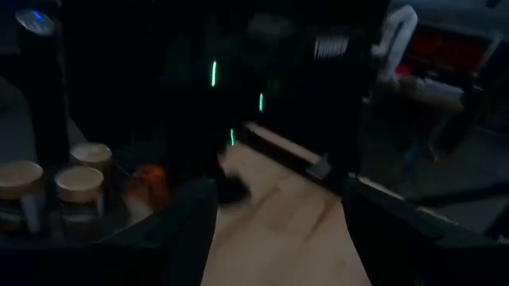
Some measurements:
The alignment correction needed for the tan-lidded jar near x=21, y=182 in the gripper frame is 0.33 metres left and 0.11 metres down.
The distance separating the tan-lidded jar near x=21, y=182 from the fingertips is 0.41 metres.
